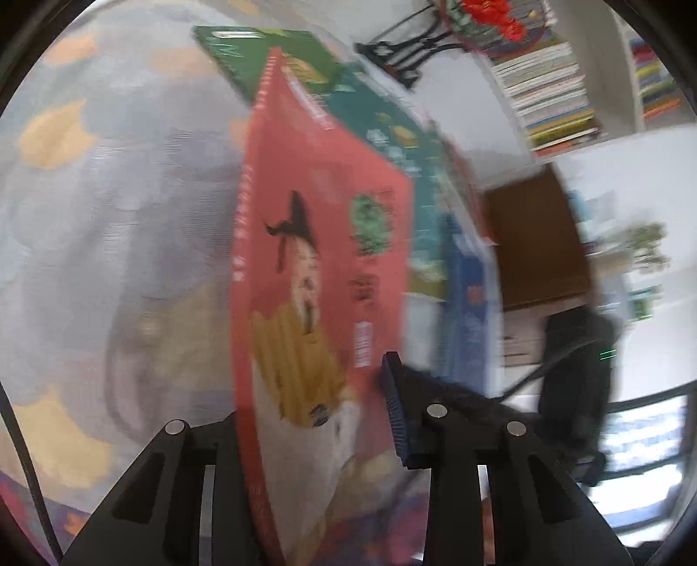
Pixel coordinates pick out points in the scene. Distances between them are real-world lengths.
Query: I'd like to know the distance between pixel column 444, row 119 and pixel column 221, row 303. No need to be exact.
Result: 590 mm
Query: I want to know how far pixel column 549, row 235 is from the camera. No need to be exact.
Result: 473 mm
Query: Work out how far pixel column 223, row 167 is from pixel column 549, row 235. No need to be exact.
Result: 639 mm
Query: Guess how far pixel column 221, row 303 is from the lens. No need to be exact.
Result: 116 mm
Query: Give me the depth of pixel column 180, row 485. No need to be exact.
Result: 45 mm
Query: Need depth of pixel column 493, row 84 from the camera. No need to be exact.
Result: 356 mm
